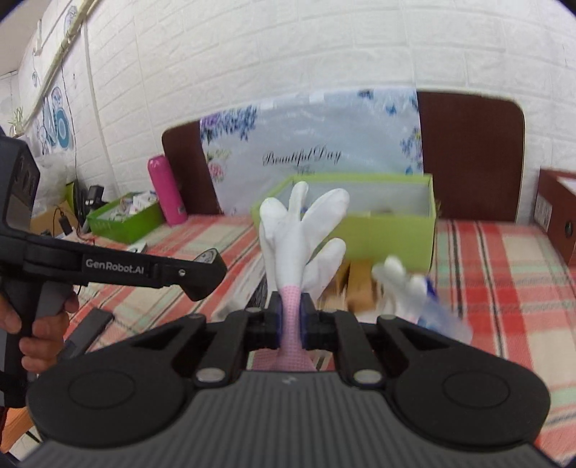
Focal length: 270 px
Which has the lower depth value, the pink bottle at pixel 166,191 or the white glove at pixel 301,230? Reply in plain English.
Looking at the pink bottle at pixel 166,191 and the white glove at pixel 301,230, what sits nearer the lens is the white glove.
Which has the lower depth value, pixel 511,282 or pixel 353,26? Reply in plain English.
Looking at pixel 511,282 and pixel 353,26, what sits nearer the lens is pixel 511,282.
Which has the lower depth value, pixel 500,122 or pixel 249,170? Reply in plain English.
Looking at pixel 500,122 and pixel 249,170, what sits nearer the lens is pixel 500,122.
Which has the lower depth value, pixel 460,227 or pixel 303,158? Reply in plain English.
Looking at pixel 460,227 and pixel 303,158, what sits nearer the lens is pixel 460,227.
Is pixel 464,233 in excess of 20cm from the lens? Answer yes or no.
yes
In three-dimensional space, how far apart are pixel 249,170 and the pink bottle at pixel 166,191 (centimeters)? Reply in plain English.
A string stretched from pixel 249,170 to the pink bottle at pixel 166,191 would measure 24.7cm.
